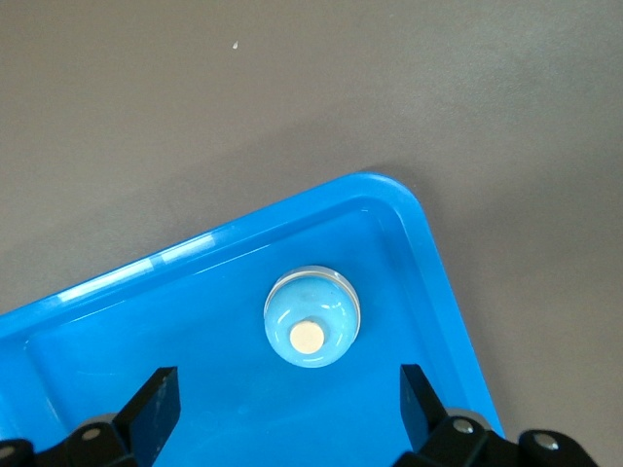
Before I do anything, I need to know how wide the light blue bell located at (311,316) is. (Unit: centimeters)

Around 6.1 centimeters.

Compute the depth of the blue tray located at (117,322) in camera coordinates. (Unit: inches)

Around 10.8 inches.

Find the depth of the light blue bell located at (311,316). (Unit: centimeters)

Around 22.1 centimeters.

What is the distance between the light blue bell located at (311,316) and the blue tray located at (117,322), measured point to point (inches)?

Around 6.0 inches.

